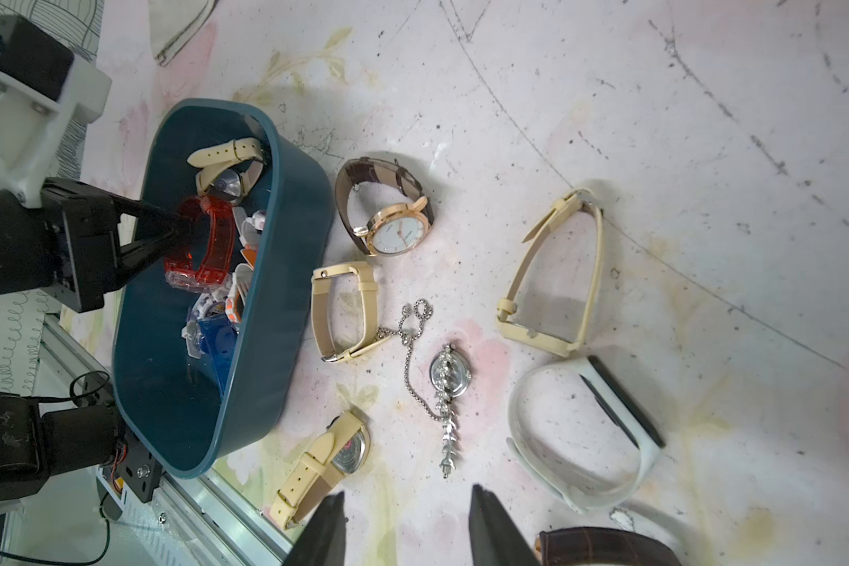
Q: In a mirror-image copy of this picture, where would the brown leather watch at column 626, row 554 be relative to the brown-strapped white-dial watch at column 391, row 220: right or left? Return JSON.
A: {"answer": "left"}
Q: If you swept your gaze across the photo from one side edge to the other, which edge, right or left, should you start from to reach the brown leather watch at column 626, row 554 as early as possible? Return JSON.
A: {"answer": "right"}
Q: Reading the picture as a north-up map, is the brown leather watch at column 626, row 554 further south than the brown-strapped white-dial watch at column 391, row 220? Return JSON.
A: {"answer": "yes"}
